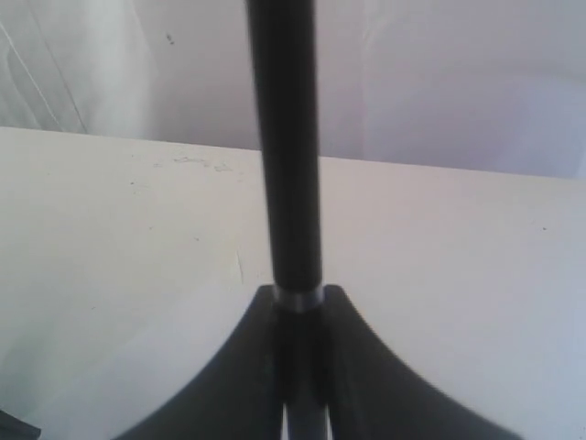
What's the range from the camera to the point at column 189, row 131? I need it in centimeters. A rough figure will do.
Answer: 62 cm
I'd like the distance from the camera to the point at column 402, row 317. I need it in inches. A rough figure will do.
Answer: 14 in
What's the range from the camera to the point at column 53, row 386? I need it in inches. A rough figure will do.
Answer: 13 in
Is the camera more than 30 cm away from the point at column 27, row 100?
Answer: yes
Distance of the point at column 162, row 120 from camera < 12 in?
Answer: no
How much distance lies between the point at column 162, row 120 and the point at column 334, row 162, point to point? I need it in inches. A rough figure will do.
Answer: 10 in
